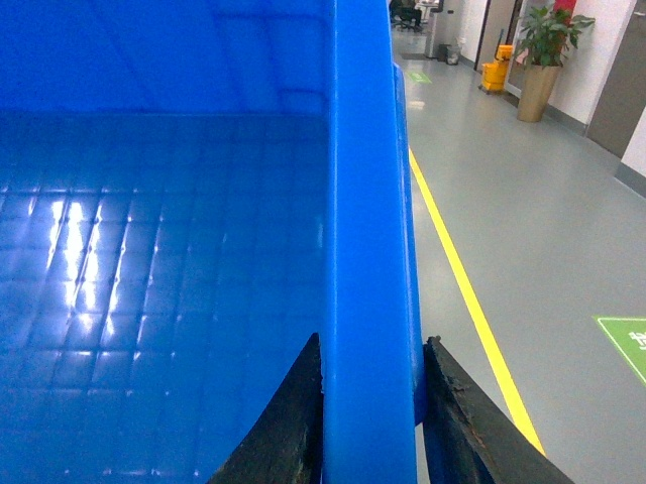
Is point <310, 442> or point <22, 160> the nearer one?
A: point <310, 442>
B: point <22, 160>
A: point <310, 442>
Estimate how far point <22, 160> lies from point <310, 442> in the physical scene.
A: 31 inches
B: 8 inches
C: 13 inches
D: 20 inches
C: 13 inches
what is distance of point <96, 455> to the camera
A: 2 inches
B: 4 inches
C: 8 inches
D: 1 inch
C: 8 inches
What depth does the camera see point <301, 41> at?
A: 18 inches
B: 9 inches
B: 9 inches
